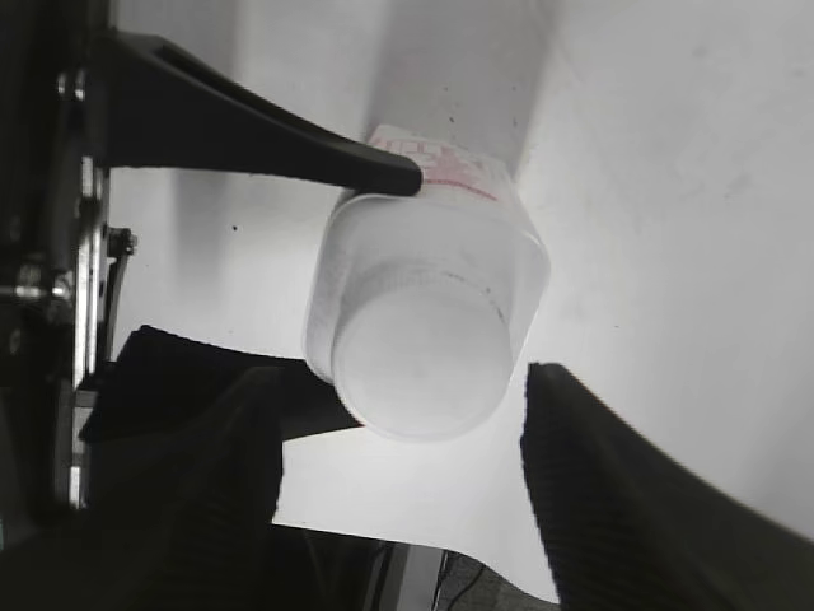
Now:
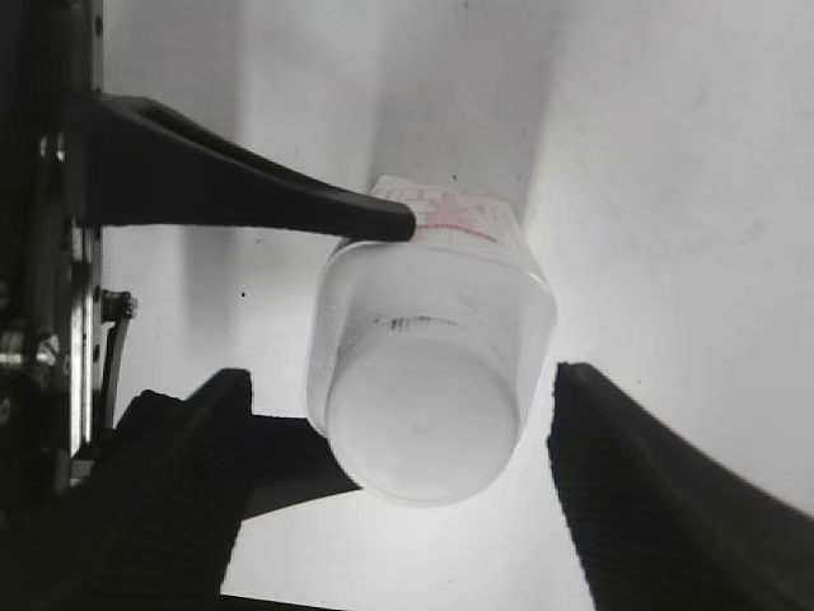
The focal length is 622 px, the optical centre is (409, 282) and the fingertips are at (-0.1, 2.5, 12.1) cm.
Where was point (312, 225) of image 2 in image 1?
[322, 177]
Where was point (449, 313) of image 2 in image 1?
[450, 267]
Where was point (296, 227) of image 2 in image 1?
[308, 177]
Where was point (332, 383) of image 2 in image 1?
[337, 332]
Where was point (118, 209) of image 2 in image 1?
[138, 152]
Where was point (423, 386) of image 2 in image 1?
[425, 337]
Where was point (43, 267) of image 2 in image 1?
[60, 205]
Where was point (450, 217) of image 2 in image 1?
[451, 172]
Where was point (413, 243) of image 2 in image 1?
[419, 199]
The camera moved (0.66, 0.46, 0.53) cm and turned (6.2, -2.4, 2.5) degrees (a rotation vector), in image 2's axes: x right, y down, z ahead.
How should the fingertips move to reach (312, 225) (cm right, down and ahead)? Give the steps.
In image 1: (322, 177)
Lens distortion: small
Without the rotation = (322, 177) rotated by (-6.2, 2.4, -2.5) degrees = (346, 249)
Shift in x = 346 - 312 = 34 px
Pixels from centre = 346 - 409 = -63 px
Depth = (focal length · move right - pixels from centre · move ahead) / shift = (622 · 0.66 - (-63) · 0.53) / 34 = (410.52 - (-33.39)) / 34 = 443.91 / 34 = 13.1 cm
Right of the camera = (x - centre x) · depth / focal length = (312 - 409) · 13.1 / 622 = -2.0 cm
Down from the camera = (y - centre y) · depth / focal length = (225 - 282) · 13.1 / 622 = -1.2 cm
From the fingertips = (right, down, depth) - fingertips = (-2.0, -1.2, 13.1) - (-0.1, 2.5, 12.1) = (-1.9, -3.7, 1.0) cm
Between the fingers? no
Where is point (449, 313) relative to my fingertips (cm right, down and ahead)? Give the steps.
In image 1: (450, 267)
Lens distortion: small
Without the rotation = (450, 267) rotated by (-6.2, 2.4, -2.5) degrees = (477, 332)
Shift in x = 477 - 449 = 28 px
Pixels from centre = 477 - 409 = 68 px
Depth = (focal length · move right - pixels from centre · move ahead) / shift = (622 · 0.66 - 68 · 0.53) / 28 = (410.52 - 36.04) / 28 = 374.48 / 28 = 13.4 cm
Right of the camera = (x - centre x) · depth / focal length = (449 - 409) · 13.4 / 622 = 0.9 cm
Down from the camera = (y - centre y) · depth / focal length = (313 - 282) · 13.4 / 622 = 0.7 cm
From the fingertips = (right, down, depth) - fingertips = (0.9, 0.7, 13.4) - (-0.1, 2.5, 12.1) = (1.0, -1.8, 1.3) cm
Between the fingers? no
